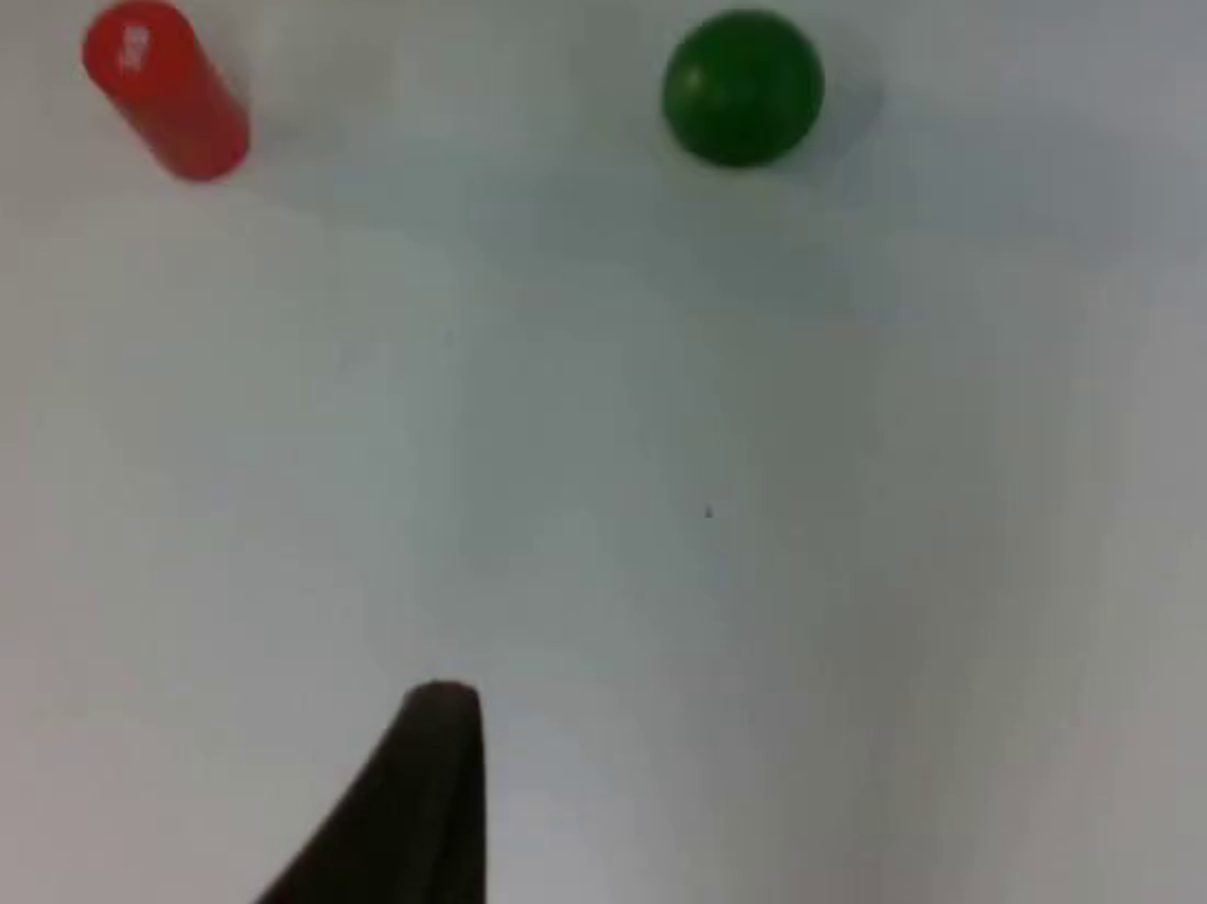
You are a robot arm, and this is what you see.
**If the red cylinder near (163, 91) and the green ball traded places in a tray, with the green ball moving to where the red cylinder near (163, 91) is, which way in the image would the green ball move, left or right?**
Left.

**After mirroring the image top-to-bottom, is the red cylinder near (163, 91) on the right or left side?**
Left.

